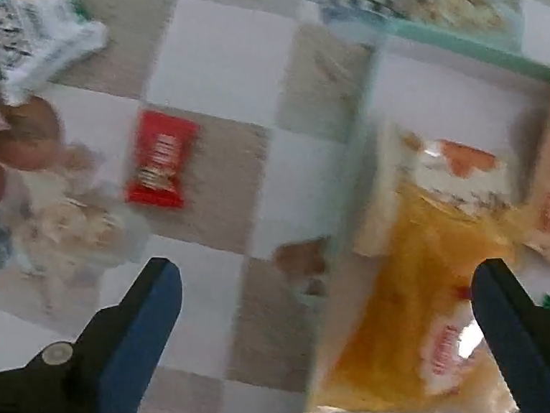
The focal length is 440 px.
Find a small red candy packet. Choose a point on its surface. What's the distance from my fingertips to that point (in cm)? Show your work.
Where the fingertips would meet: at (322, 262), depth: about 13.1 cm
Small red candy packet: at (164, 138), depth: about 18.4 cm
Ahead = object depth - fingertip depth = 18.4 - 13.1 = 5.3 cm
Right of the fingertips: about -6.9 cm
Down from the fingertips: about -3.9 cm
Straight-line distance = sqrt(ahead^2 + right^2 + down^2) = sqrt(5.3^2 + (-6.9)^2 + (-3.9)^2) = 9.5 cm
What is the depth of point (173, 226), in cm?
18.9
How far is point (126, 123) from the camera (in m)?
0.196
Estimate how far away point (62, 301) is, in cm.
17.2
